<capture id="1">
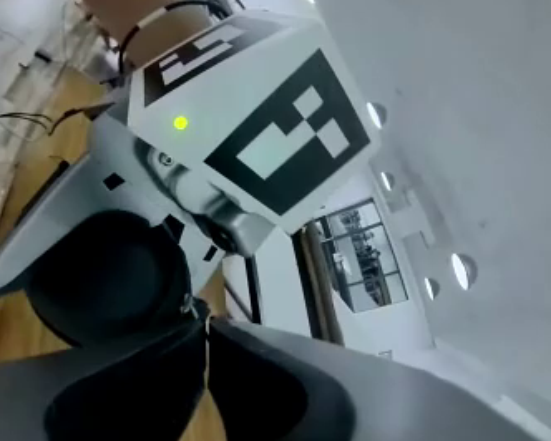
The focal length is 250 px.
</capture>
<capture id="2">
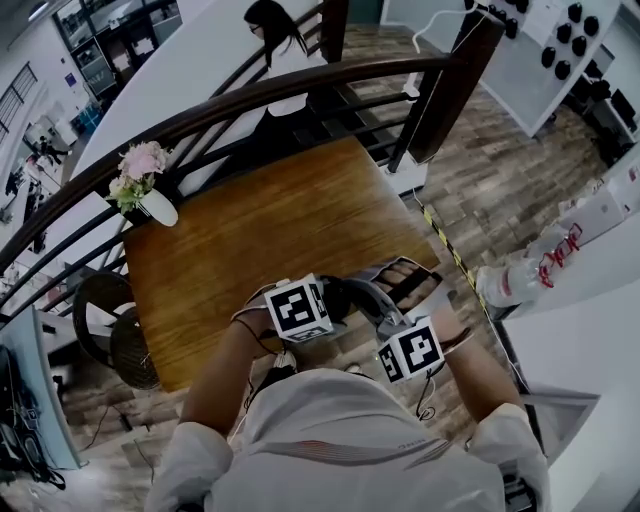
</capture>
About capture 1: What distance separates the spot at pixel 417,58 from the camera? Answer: 352.1 cm
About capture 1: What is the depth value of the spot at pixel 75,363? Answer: 5.9 cm
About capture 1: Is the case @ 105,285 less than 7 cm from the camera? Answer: no
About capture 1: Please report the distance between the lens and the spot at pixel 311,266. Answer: 72.4 cm
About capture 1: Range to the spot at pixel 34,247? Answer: 8.5 cm
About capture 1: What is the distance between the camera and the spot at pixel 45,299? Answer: 9.4 cm
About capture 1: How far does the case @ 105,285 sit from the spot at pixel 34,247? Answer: 4.3 cm
